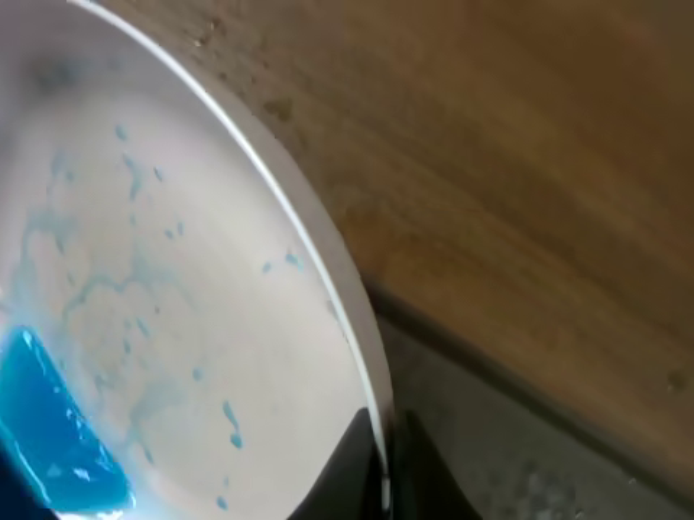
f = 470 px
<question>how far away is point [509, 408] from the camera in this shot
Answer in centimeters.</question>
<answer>roughly 31.2 centimeters</answer>
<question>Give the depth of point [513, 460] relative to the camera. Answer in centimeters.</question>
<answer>roughly 30.6 centimeters</answer>
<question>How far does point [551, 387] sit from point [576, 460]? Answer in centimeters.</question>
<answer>roughly 5.1 centimeters</answer>
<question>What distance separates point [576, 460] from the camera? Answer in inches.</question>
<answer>roughly 12.3 inches</answer>
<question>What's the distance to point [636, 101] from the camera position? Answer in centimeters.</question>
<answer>roughly 37.1 centimeters</answer>
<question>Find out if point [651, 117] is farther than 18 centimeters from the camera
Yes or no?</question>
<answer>yes</answer>
